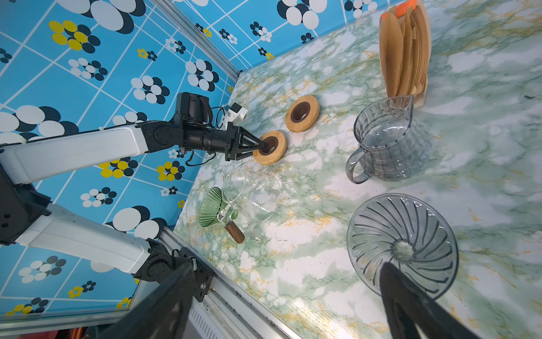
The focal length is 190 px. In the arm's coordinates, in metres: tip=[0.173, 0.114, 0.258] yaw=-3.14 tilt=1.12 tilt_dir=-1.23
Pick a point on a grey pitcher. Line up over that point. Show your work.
Grey pitcher: pixel (392, 154)
Going straight down, the gripper lands at: (369, 280)
Gap right in the image ≈ 0.061 m
Gap up in the image ≈ 0.141 m
Image right, in the arm's axes = (cos(yaw), sin(yaw)) = (cos(-3.14), sin(-3.14)) = (-1.000, -0.002)
Image up, in the arm's axes = (-sin(yaw), cos(yaw)) = (0.002, -1.000)
Move = gap right × image right + gap up × image up = 0.061 × (-1.000, -0.002) + 0.141 × (0.002, -1.000) = (-0.061, -0.141) m
New position = tip + move = (0.173, 0.114) + (-0.061, -0.141) = (0.112, -0.027) m
Length of the move = √((-0.061)² + (-0.141)²) = 0.154 m
Lined up before moving (within 0.02 m)? 0.154 ≥ 0.02, so no
